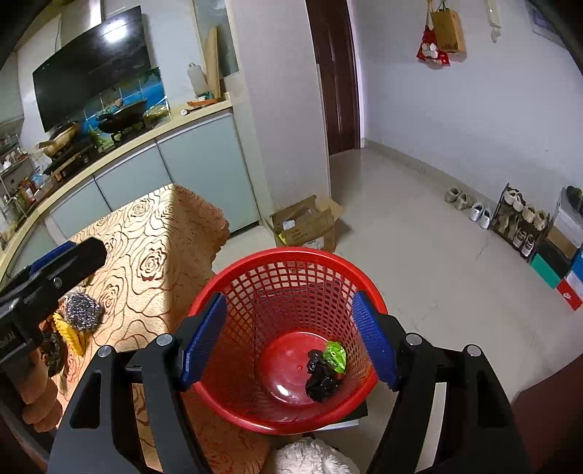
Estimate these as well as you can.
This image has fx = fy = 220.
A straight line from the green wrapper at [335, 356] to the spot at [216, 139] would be 102 centimetres long.
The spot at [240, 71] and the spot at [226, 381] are 88 centimetres apart.
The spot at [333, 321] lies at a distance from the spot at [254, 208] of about 107 centimetres.
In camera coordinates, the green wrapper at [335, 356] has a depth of 29 centimetres.
